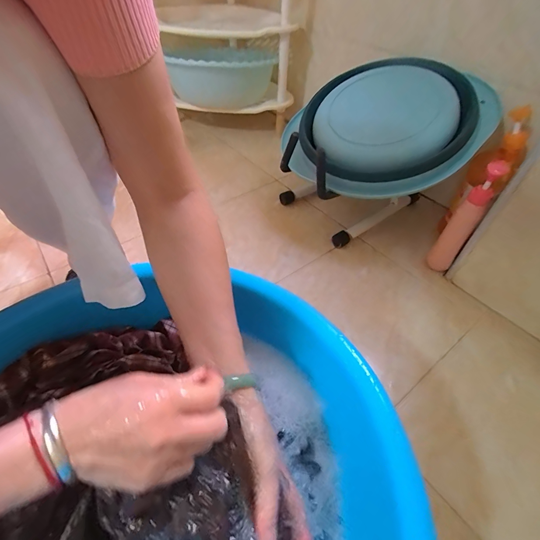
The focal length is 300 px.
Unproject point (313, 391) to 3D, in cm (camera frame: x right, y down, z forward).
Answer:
(5.3, 14.9, 37.3)

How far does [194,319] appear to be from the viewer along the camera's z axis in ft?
1.001

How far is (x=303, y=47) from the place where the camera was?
0.908m

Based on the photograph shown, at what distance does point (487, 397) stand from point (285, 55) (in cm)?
93.2

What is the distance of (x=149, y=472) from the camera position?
8.72 inches

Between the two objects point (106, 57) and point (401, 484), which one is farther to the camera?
point (401, 484)

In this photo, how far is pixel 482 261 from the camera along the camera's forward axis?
58.9 centimetres

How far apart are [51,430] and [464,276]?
0.679 meters

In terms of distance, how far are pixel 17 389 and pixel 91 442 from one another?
0.198 meters

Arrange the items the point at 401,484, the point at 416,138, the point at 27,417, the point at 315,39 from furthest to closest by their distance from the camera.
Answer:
the point at 315,39
the point at 416,138
the point at 401,484
the point at 27,417

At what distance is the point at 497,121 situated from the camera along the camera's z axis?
24.56 inches

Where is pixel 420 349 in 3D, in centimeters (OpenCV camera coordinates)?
(26.0, 13.8, 52.4)

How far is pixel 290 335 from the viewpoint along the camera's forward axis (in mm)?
374

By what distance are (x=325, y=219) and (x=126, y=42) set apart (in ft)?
2.022

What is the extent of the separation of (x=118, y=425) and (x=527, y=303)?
2.141 ft

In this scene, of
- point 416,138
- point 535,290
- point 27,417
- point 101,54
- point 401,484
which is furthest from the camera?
point 416,138

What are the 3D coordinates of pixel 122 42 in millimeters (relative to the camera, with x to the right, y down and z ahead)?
(-91, -141, 188)

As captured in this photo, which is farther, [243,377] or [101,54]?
[243,377]

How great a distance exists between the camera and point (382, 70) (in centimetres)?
71.4

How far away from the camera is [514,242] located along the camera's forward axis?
54.2cm

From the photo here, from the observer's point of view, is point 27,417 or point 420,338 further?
point 420,338

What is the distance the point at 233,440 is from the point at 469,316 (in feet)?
1.670

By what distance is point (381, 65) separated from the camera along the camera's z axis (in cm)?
70.4
